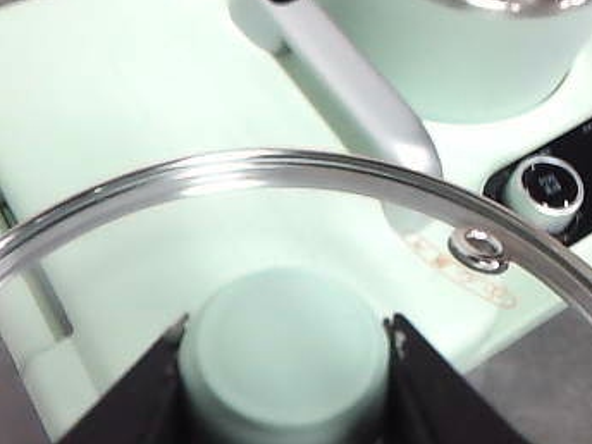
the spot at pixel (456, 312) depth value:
32.0 cm
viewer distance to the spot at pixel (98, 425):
9.2 cm
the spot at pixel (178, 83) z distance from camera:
36.5 cm
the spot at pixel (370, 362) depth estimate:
10.7 cm
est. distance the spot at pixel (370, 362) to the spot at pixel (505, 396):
31.0 cm
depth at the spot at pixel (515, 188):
36.9 cm
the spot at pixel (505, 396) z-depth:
39.6 cm
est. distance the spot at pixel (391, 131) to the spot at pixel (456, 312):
7.7 cm
